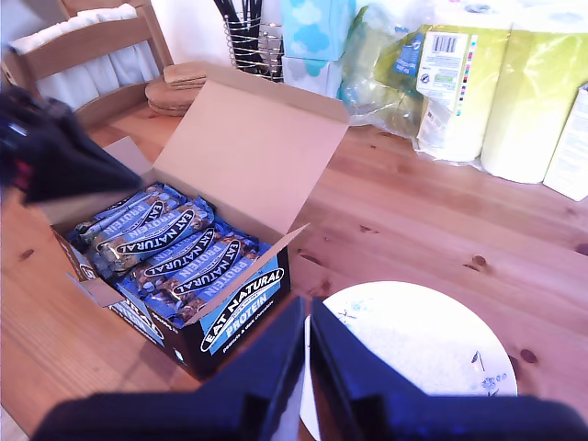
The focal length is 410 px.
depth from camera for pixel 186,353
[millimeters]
379 mm
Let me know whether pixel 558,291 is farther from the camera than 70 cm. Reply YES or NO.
NO
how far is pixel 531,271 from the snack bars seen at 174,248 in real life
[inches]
16.2 in
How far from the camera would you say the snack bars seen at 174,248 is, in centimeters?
46.7 cm
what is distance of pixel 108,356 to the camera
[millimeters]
434 mm
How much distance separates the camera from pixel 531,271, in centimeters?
48.7 cm
